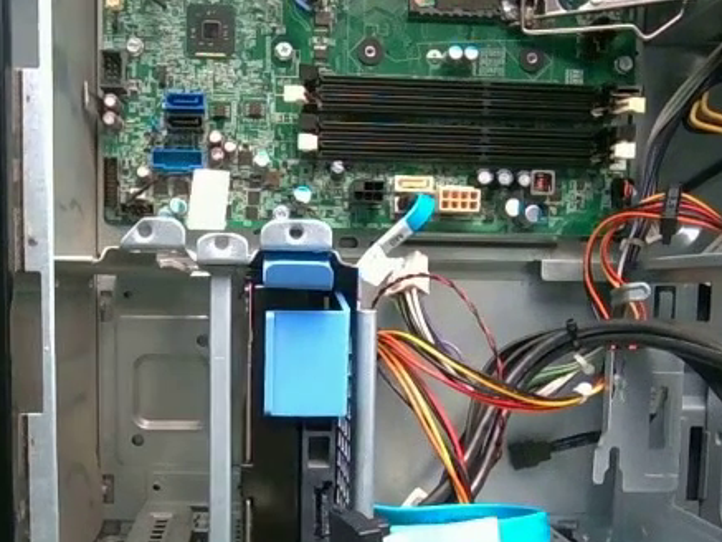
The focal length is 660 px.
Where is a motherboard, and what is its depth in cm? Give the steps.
Location: (327, 75)
Endpoints: (99, 84), (633, 84)
Apparent size = 633 − 99 = 534 px
Physical size ≈ 24.5 cm
Depth = focal length × physical size ÷ apparent size = 660 × 24.5 ÷ 534 = 30.3 cm
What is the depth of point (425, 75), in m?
0.30
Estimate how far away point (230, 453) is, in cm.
16.8
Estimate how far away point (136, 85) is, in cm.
29.0
